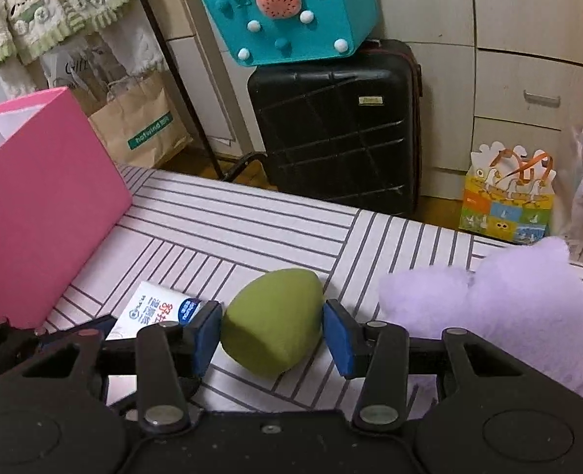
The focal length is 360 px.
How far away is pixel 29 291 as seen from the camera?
0.193m

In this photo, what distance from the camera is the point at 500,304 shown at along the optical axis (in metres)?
0.123

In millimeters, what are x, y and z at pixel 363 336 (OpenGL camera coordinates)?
(21, -29, -101)

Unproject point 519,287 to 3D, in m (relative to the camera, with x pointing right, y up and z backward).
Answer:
(0.091, -0.021, -0.123)

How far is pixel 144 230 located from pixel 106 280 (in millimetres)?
46

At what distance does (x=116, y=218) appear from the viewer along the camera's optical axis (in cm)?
25.6

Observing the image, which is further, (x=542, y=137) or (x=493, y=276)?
(x=542, y=137)

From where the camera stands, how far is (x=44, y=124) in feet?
0.598

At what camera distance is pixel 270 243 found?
8.41 inches

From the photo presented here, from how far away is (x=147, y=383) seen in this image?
6.6 centimetres

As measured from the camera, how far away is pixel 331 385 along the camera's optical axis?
0.152 metres

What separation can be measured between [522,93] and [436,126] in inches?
10.01

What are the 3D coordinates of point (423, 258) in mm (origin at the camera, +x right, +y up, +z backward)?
(70, -12, -185)

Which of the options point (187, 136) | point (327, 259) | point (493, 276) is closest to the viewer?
point (493, 276)

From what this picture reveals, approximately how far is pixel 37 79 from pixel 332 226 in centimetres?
113.3

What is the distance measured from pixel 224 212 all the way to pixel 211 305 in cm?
11.8

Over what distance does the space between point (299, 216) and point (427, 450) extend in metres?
0.184

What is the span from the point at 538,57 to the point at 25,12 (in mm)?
1315

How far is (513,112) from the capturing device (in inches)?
28.90

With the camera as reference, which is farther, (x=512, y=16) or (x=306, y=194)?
(x=306, y=194)

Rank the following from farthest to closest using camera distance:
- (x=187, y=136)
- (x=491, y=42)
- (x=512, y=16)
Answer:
(x=187, y=136) → (x=491, y=42) → (x=512, y=16)

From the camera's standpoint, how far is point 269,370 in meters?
0.134
